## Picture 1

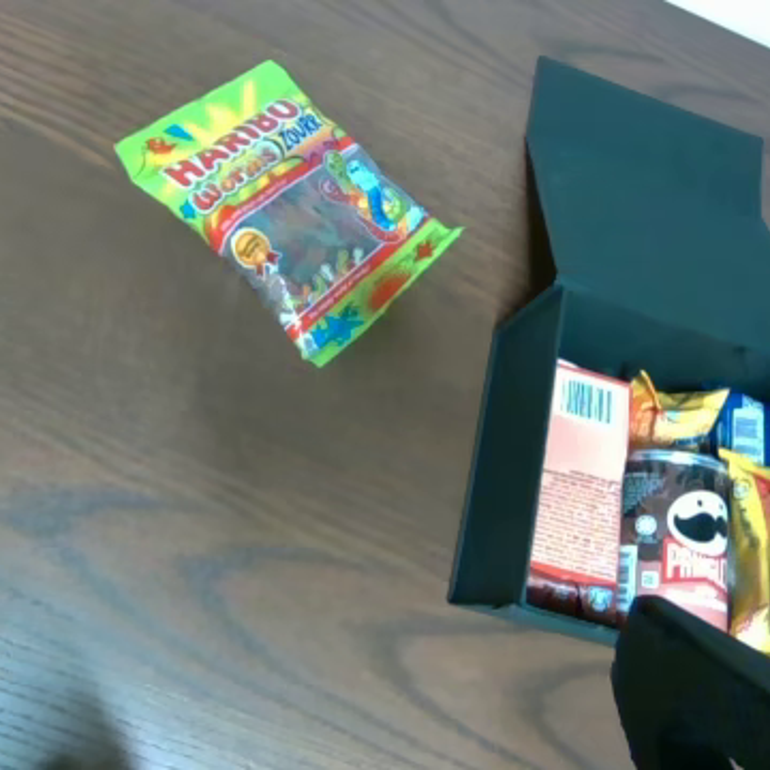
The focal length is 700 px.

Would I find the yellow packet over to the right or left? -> right
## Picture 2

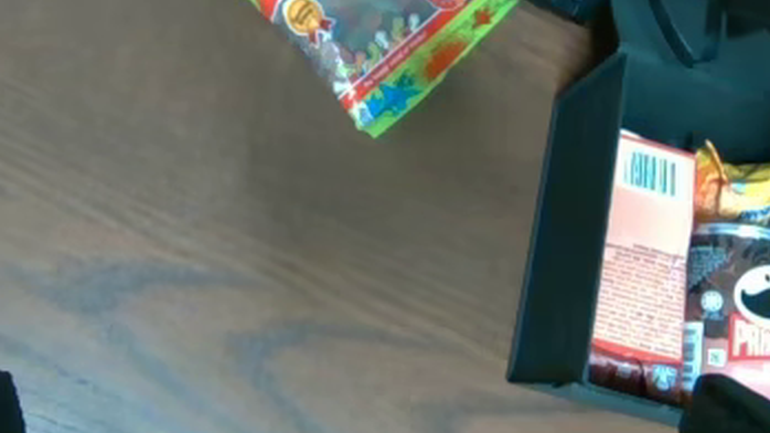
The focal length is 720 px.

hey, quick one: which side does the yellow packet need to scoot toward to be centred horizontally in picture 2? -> left
